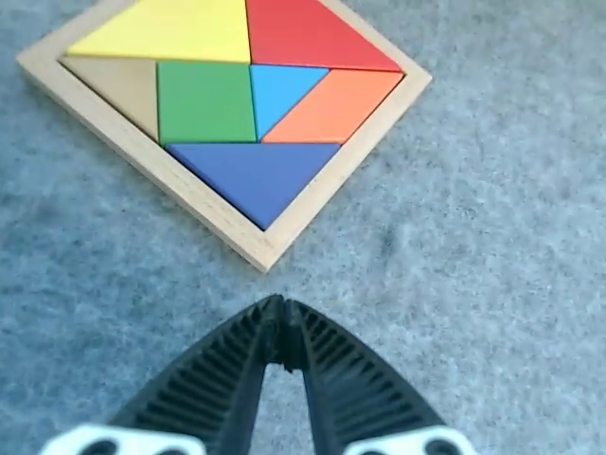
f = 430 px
Q: How far off is the light blue triangle at (x=279, y=90) from whoever took this picture?
1: 620 millimeters
2: 174 millimeters
3: 1168 millimeters
4: 329 millimeters
A: 2
Q: Who's closer to the camera, the surface at (x=380, y=375) or the dark blue triangle at (x=257, y=174)?
1: the dark blue triangle at (x=257, y=174)
2: the surface at (x=380, y=375)
A: 2
Q: Give the depth of the wood-coloured triangle at (x=118, y=85) relative to the camera.
1: 256 millimeters
2: 160 millimeters
A: 2
Q: How far would I have to move to get from the red triangle at (x=308, y=32) to the yellow triangle at (x=171, y=32) in a straight line?
1: 246 millimeters
2: 93 millimeters
3: 151 millimeters
4: 57 millimeters
A: 4
Q: The yellow triangle at (x=171, y=32) is less than 300 millimeters from camera, true?
1: No
2: Yes
A: 2
